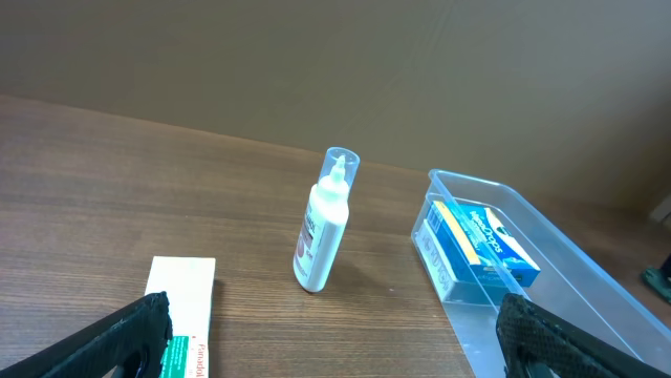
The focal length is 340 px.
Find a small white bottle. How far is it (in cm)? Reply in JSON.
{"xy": [327, 213], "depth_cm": 28.8}
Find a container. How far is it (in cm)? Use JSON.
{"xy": [574, 289], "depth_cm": 34.8}
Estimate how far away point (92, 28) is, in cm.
47.0
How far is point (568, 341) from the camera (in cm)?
6.7
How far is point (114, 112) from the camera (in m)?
0.534
